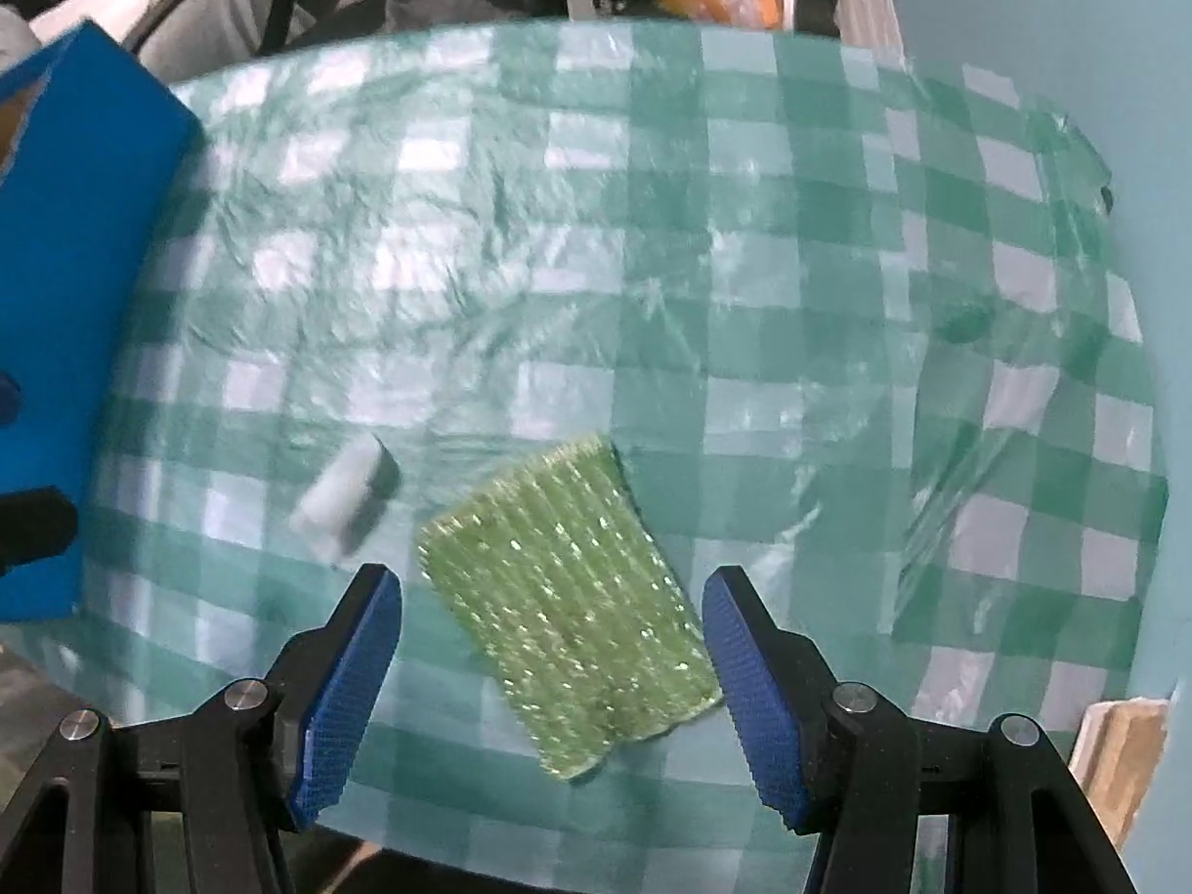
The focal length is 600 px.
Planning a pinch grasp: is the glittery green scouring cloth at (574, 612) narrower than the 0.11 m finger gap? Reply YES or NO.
YES

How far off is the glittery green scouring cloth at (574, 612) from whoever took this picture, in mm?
193

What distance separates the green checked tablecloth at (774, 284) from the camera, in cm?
21.4

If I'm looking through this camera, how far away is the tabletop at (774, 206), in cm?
21.9

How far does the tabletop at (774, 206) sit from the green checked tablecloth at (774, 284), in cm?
3.5

